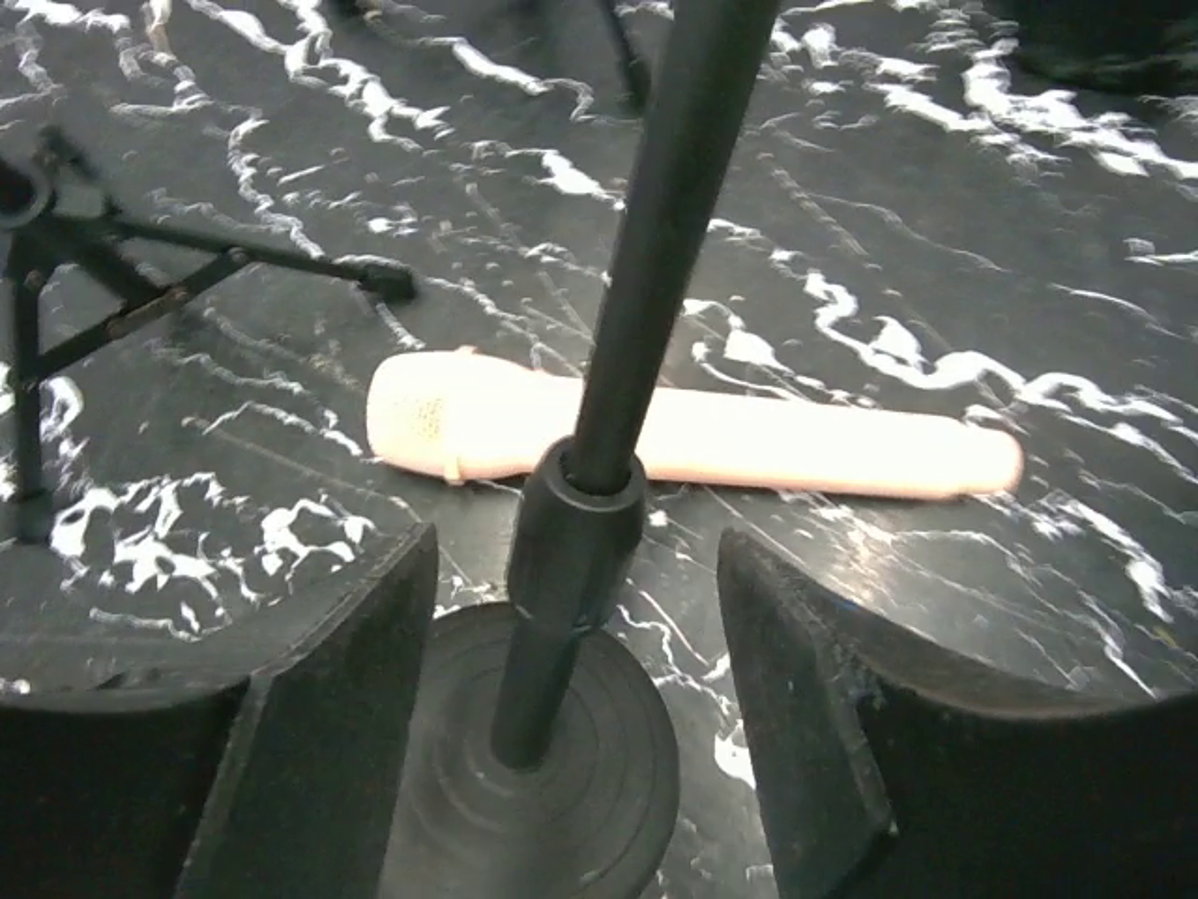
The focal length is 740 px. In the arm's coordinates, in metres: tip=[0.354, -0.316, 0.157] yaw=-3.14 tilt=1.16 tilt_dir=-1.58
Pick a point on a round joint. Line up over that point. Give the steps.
Round joint: at (575, 538)
Going straight down, the gripper lands at: (575, 545)
Error right in the image ≈ 0.000 m
Error up in the image ≈ -0.003 m
Image right, in the arm's axes = (cos(yaw), sin(yaw)) = (cos(-3.14), sin(-3.14)) = (-1.000, -0.002)
Image up, in the arm's axes = (-sin(yaw), cos(yaw)) = (0.002, -1.000)
Move = error right × image right + error up × image up = 0.000 × (-1.000, -0.002) + (-0.003) × (0.002, -1.000) = (0.000, 0.003) m
New position = tip + move = (0.354, -0.316) + (0.000, 0.003) = (0.354, -0.313) m
Distance to move = √(0.000² + 0.003²) = 0.003 m
Lined up before moving (within 0.02 m)? 0.003 < 0.02, so yes
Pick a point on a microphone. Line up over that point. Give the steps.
Microphone: at (459, 416)
Going straight down, the gripper lands at: (575, 545)
Error right in the image ≈ -0.039 m
Error up in the image ≈ 0.059 m
Image right, in the arm's axes = (cos(yaw), sin(yaw)) = (cos(-3.14), sin(-3.14)) = (-1.000, -0.002)
Image up, in the arm's axes = (-sin(yaw), cos(yaw)) = (0.002, -1.000)
Move = error right × image right + error up × image up = -0.039 × (-1.000, -0.002) + 0.059 × (0.002, -1.000) = (0.039, -0.059) m
New position = tip + move = (0.354, -0.316) + (0.039, -0.059) = (0.393, -0.375) m
Distance to move = √(0.039² + (-0.059)²) = 0.071 m
Lined up before moving (within 0.02 m)? 0.071 ≥ 0.02, so no
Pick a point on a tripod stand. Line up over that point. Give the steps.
Tripod stand: at (60, 220)
Going straight down, the gripper lands at: (575, 545)
Error right in the image ≈ -0.161 m
Error up in the image ≈ 0.108 m
Image right, in the arm's axes = (cos(yaw), sin(yaw)) = (cos(-3.14), sin(-3.14)) = (-1.000, -0.002)
Image up, in the arm's axes = (-sin(yaw), cos(yaw)) = (0.002, -1.000)
Move = error right × image right + error up × image up = -0.161 × (-1.000, -0.002) + 0.108 × (0.002, -1.000) = (0.161, -0.108) m
New position = tip + move = (0.354, -0.316) + (0.161, -0.108) = (0.515, -0.424) m
Distance to move = √(0.161² + (-0.108)²) = 0.194 m
Lined up before moving (within 0.02 m)? 0.194 ≥ 0.02, so no
